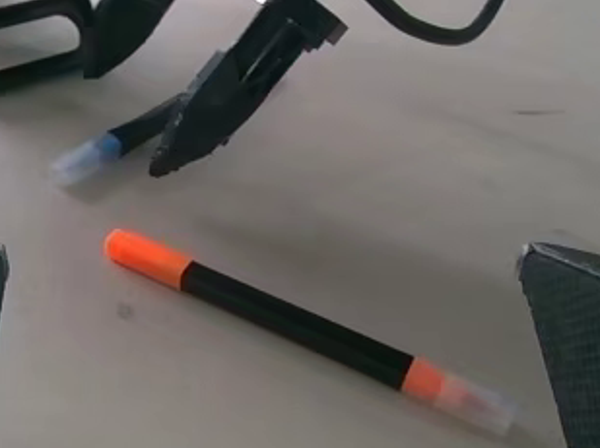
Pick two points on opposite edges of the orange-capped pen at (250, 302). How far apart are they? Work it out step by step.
Actual size: about 14.2 cm
Endpoints: (107, 237), (512, 421)
Size in pixels = sqrt((512 - 107)^2 + (421 - 237)^2) = 445 px
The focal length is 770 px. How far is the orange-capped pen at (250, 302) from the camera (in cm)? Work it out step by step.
Depth = focal length * actual size / size in pixels = 770 * 14.2 / 445 = 24.6 cm
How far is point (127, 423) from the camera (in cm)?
21.7
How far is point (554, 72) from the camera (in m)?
0.409
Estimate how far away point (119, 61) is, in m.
0.346
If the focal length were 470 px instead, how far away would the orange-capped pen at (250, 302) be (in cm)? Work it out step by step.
Depth = focal length * actual size / size in pixels = 470 * 14.2 / 445 = 15.0 cm
